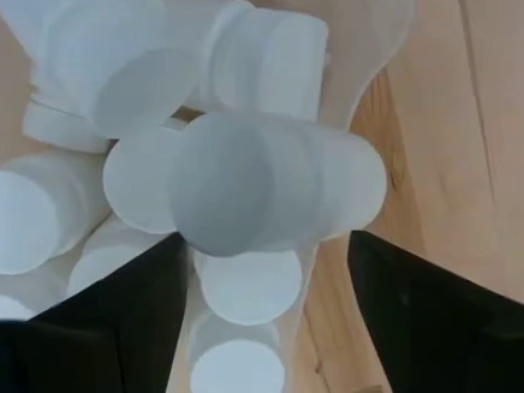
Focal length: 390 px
I need to move sideways to line up with the white cap near (142, 155), and the move is 0.041 m to the left.
Measured from the camera, the white cap near (142, 155) is 0.125 m away.
To be aimed dead at the white cap near (142, 155), I should move in my camera view up.
